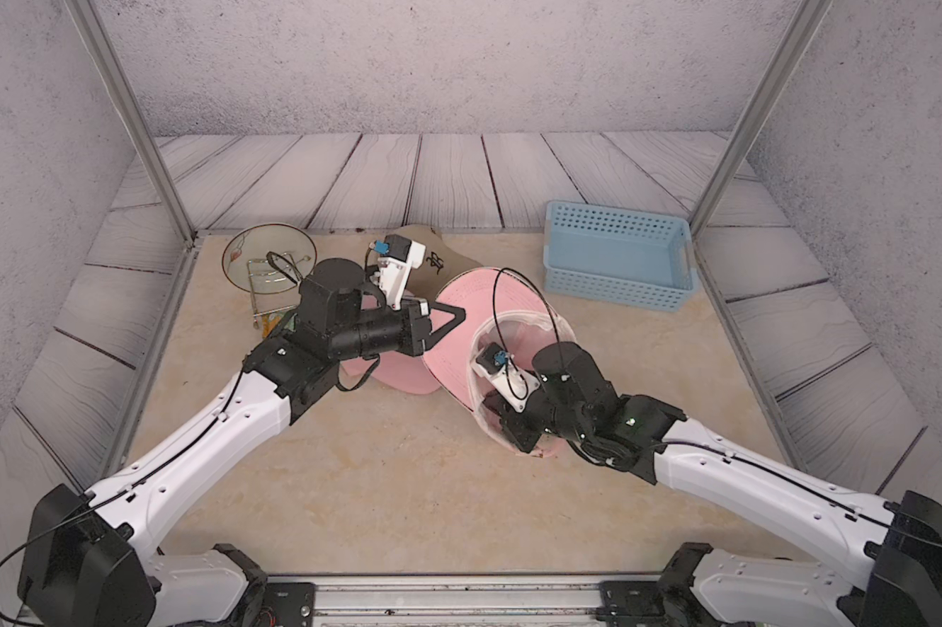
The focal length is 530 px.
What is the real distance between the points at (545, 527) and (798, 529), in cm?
42.2
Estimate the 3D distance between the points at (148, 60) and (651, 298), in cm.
104.2
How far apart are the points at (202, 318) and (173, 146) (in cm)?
35.7
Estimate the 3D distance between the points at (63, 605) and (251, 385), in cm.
21.8
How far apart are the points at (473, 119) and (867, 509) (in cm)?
82.8
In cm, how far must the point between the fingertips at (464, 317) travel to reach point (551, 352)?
12.2
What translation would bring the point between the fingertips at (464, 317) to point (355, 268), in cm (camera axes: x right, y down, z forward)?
-13.2, -6.4, -11.3
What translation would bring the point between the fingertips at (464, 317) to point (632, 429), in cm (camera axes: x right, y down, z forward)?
16.5, 10.8, -13.5
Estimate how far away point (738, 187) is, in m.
1.116
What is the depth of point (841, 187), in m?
0.843
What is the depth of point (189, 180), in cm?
115.7
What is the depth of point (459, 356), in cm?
70.5
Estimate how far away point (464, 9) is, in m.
0.900
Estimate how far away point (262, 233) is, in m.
0.998
